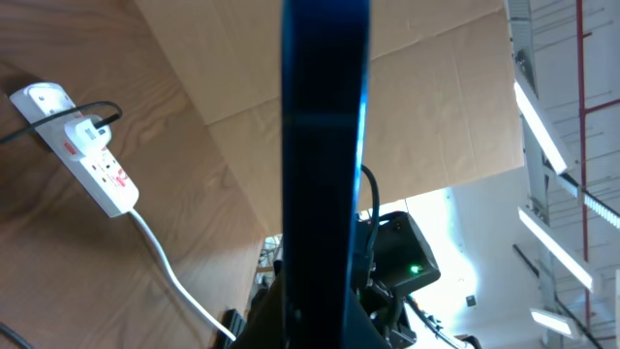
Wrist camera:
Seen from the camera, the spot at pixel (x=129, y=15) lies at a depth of 28 inches.
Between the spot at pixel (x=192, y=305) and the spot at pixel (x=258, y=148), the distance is 18 inches.
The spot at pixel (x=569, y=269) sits 134 inches from the camera.
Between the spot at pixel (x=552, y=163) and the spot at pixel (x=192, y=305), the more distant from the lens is the spot at pixel (x=552, y=163).
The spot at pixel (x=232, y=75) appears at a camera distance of 32 inches.
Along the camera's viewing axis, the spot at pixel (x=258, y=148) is 36 inches out.
